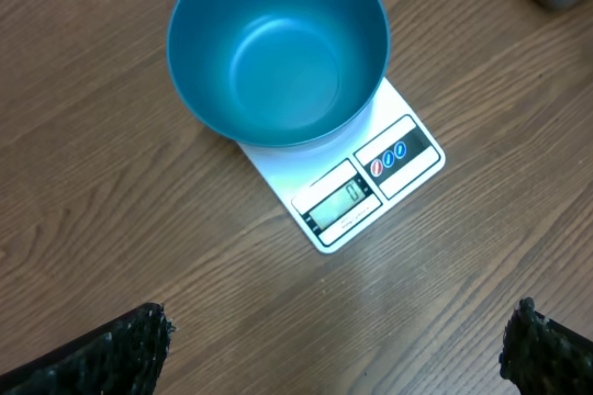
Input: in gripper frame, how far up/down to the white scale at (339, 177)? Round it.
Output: down by 2 inches
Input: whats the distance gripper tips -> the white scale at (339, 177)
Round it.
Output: 10 inches
